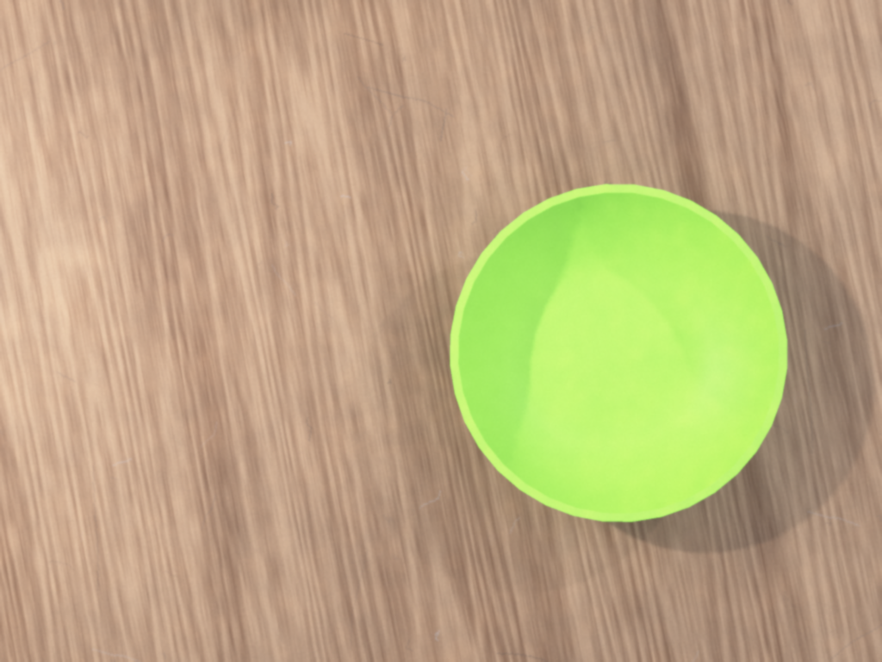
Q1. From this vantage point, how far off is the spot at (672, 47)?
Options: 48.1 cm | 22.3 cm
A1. 48.1 cm

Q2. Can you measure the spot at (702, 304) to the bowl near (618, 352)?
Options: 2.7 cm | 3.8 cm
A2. 3.8 cm

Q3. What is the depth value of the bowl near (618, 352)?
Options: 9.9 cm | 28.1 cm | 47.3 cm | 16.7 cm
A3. 47.3 cm

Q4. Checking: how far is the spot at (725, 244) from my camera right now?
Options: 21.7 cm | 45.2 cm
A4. 45.2 cm

